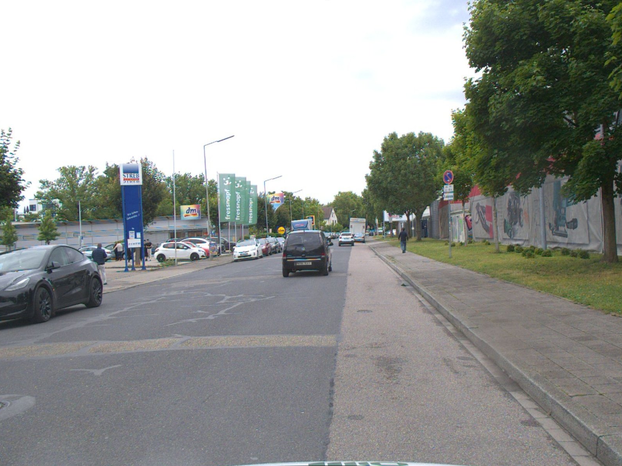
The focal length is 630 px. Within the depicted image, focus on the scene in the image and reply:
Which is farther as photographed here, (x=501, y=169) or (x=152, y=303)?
(x=501, y=169)

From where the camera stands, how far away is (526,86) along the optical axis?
14925 millimetres

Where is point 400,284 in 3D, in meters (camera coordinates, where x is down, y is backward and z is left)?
(1.49, -19.02, -2.72)

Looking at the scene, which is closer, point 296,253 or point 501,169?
point 501,169

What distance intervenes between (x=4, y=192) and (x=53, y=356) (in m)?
17.6

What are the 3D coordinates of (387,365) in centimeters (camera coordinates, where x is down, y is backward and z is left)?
(146, -725, -89)

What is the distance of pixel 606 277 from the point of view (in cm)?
1375

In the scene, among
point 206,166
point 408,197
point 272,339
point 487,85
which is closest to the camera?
point 272,339

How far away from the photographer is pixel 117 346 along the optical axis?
358 inches

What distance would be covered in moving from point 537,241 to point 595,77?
17.8 m

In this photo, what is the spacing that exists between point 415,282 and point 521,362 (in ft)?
37.4

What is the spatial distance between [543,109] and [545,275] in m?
3.87

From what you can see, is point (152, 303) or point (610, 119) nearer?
point (610, 119)

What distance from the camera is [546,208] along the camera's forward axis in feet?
95.6

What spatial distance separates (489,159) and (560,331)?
10397mm

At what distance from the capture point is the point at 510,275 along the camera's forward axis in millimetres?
16675

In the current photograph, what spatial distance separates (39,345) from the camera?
9948mm

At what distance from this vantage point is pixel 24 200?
24120 mm

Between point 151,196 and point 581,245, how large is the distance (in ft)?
90.3

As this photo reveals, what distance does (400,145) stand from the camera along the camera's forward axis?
2343 inches

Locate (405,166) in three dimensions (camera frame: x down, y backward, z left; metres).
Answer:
(-5.99, -58.85, -8.87)

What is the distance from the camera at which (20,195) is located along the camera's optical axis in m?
24.4

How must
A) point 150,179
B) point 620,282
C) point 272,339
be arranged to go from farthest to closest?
1. point 150,179
2. point 620,282
3. point 272,339
